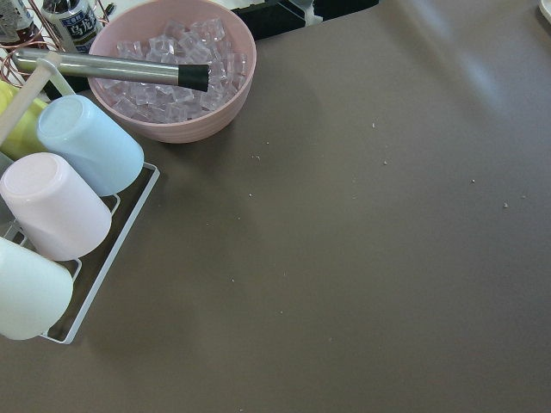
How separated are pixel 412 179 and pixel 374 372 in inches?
9.52

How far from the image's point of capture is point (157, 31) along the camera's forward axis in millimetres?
535

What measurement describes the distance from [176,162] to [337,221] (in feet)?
0.729

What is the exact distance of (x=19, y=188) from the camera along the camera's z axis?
330 mm

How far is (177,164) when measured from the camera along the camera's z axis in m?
0.525

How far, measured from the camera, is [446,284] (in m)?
0.462

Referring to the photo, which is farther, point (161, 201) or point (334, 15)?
point (334, 15)

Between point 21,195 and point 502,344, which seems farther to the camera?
point 502,344

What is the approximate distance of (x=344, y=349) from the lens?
1.422ft

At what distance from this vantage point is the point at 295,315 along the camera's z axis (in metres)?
0.448

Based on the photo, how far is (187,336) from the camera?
0.439m

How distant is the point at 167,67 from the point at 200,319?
0.287m

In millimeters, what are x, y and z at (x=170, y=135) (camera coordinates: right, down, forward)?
(-122, -85, 462)

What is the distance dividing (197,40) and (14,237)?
1.105 ft

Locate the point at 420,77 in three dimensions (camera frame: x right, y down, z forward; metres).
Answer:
(0.211, -0.193, 0.585)

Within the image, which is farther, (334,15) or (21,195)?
(334,15)

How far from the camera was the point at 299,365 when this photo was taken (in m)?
0.427

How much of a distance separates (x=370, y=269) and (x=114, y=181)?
0.977 feet

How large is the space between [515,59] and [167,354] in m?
0.632

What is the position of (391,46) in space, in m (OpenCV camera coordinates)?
(0.176, -0.248, 0.609)

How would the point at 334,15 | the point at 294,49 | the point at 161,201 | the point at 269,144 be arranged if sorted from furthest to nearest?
1. the point at 334,15
2. the point at 294,49
3. the point at 269,144
4. the point at 161,201

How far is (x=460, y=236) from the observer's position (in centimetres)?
48.6

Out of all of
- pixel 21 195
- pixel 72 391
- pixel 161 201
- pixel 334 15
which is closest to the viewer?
pixel 21 195
